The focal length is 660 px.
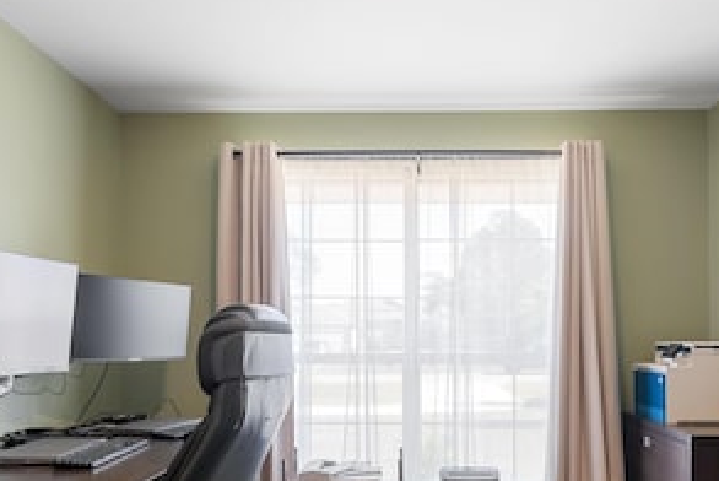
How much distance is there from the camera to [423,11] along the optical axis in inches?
109

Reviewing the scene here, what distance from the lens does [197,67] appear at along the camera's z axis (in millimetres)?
3399

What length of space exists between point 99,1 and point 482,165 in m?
2.00

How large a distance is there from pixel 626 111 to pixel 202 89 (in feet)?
7.68

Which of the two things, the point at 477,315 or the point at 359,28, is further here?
the point at 477,315

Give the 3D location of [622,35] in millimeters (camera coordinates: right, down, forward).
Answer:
(1159, -880, 2957)

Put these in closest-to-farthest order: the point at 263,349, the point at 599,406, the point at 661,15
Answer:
the point at 263,349 < the point at 661,15 < the point at 599,406

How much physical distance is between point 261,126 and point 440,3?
4.87ft

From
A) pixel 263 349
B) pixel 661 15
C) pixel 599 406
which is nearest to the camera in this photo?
pixel 263 349

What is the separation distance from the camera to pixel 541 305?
3610mm

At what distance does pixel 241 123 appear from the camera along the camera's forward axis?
389cm

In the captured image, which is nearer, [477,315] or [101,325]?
[101,325]

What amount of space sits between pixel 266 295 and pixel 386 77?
1289 millimetres

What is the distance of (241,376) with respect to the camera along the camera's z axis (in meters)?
1.92

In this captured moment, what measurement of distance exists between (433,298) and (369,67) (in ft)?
4.08

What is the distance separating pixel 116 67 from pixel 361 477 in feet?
7.63

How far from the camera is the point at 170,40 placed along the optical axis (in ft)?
10.2

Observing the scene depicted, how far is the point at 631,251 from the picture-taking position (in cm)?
366

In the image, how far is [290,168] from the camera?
382 cm

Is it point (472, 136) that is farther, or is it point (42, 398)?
point (472, 136)

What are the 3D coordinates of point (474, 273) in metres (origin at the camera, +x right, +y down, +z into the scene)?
(0.66, 0.20, 3.65)

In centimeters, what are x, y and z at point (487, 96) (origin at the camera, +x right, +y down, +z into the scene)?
(71, -76, 368)

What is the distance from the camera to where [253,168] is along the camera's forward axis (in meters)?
3.70
